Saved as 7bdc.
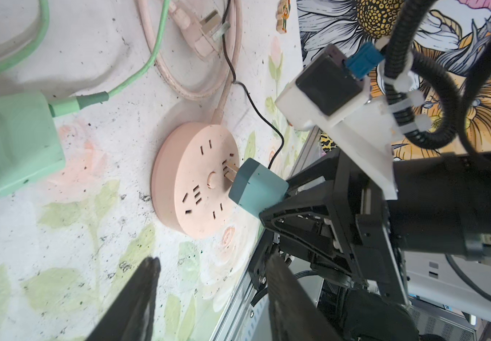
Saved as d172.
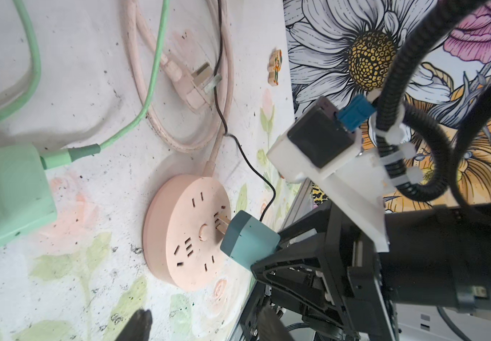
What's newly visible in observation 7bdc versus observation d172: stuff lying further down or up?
down

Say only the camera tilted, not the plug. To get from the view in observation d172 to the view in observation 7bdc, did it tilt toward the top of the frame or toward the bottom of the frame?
toward the bottom of the frame

